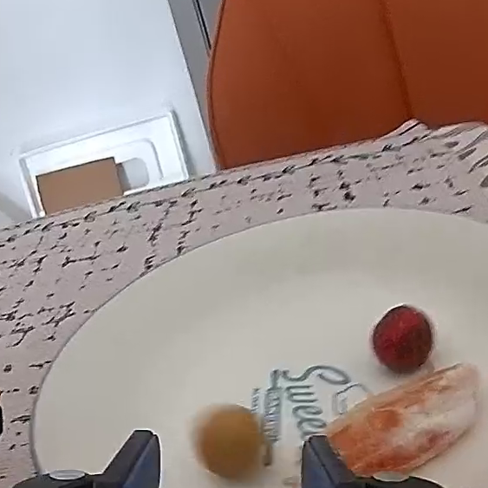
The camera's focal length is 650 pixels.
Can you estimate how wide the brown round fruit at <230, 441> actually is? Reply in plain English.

I'd say 0.024 m.

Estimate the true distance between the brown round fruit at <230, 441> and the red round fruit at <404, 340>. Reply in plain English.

roughly 0.077 m

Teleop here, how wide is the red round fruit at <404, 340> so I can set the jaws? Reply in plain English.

Close to 0.024 m.

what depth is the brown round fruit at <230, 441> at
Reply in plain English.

Somewhere near 0.214 m.

